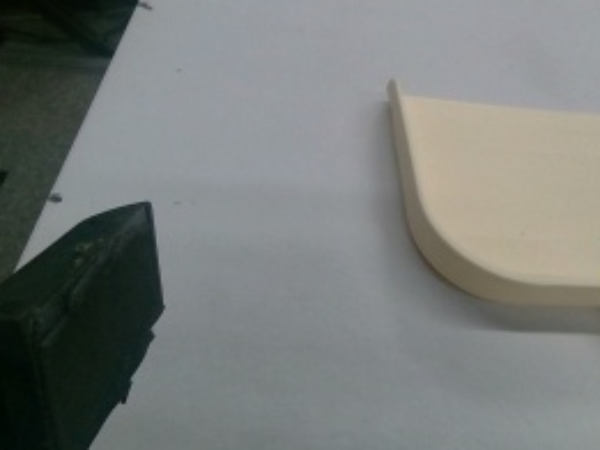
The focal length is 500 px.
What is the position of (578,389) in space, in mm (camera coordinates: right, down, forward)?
(85, 50, 147)

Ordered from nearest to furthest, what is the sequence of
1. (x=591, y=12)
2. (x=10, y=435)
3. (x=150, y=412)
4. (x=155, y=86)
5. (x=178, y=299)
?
(x=10, y=435)
(x=150, y=412)
(x=178, y=299)
(x=155, y=86)
(x=591, y=12)

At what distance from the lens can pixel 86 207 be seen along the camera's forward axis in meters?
0.174

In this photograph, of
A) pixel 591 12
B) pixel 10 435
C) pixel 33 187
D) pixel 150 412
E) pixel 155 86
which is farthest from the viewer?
pixel 33 187

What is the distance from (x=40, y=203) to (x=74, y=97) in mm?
321

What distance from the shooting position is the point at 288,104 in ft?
0.708

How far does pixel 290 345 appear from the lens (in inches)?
5.87

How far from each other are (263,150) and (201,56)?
0.216 ft

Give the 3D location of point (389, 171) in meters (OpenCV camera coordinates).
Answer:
(0.036, -0.021, 0.196)

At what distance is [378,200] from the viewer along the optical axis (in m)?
0.186

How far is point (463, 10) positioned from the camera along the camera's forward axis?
278 mm

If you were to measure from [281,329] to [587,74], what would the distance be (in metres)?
0.216

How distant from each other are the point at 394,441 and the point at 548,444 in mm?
44

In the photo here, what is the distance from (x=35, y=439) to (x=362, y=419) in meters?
0.092

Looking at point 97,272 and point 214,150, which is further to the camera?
point 214,150

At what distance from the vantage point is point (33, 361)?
62mm

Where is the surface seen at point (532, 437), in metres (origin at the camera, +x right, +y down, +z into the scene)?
(0.066, 0.060, 0.137)

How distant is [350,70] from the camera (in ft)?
0.767

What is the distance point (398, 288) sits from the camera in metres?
0.164

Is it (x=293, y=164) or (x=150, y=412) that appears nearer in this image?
(x=150, y=412)

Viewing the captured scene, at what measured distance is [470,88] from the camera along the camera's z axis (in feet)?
0.767

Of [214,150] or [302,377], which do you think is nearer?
[302,377]

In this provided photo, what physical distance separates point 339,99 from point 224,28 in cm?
7.2
